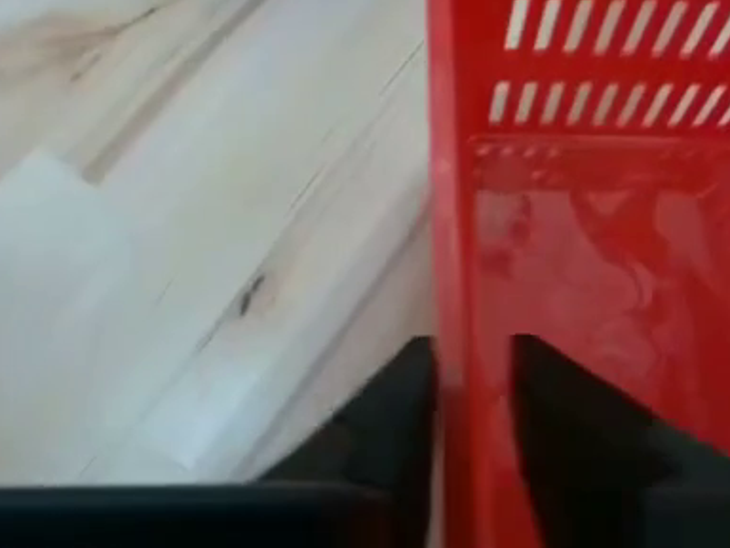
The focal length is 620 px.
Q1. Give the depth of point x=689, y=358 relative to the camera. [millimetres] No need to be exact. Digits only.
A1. 143

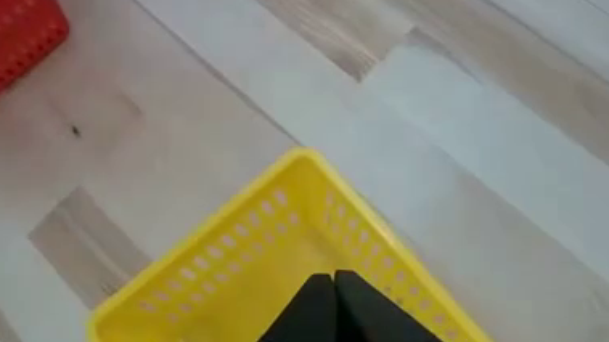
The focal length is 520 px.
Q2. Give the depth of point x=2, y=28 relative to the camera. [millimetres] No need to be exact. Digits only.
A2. 254

